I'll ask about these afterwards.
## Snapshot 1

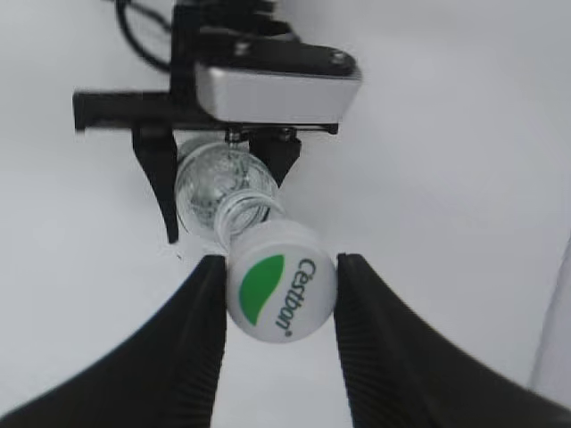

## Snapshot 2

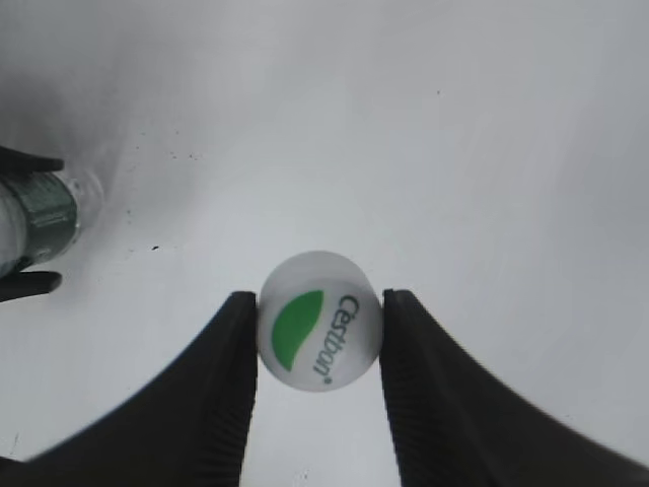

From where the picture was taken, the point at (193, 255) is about 299 millimeters away.
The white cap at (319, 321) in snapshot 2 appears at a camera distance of 109 millimeters.
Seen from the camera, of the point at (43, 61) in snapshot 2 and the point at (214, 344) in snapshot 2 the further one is the point at (43, 61) in snapshot 2.
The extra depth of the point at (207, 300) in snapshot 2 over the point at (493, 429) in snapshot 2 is 237 millimeters.
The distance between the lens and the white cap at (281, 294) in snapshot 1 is 110 millimeters.
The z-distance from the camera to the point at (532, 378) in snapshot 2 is 309 millimeters.
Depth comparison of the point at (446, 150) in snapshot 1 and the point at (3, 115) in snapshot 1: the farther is the point at (446, 150) in snapshot 1.
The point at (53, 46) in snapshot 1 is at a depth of 297 millimeters.
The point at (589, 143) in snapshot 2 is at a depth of 286 millimeters.
